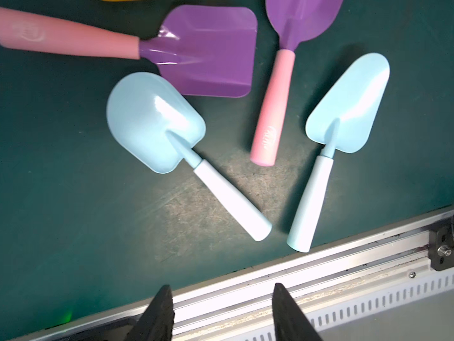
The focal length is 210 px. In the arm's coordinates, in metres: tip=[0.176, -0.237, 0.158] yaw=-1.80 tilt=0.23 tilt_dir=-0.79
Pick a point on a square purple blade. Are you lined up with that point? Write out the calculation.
Square purple blade: at (205, 52)
Going straight down, the gripper lands at: (207, 174)
Gap right in the picture ≈ 0.001 m
Gap up in the picture ≈ 0.110 m
Picture right, in the arm's axes = (cos(yaw), sin(yaw)) = (cos(-1.80), sin(-1.80)) = (-0.227, -0.974)
Picture up, in the arm's axes = (-sin(yaw), cos(yaw)) = (0.974, -0.227)
Move = gap right · picture right + gap up · picture up = 0.001 · (-0.227, -0.974) + 0.110 · (0.974, -0.227) = (0.107, -0.026) m
Target = tip + move = (0.176, -0.237) + (0.107, -0.026) = (0.283, -0.263) m
Length of the move = √(0.107² + (-0.026)²) = 0.110 m
Lined up (within 0.02 m)? 0.110 ≥ 0.02, so no
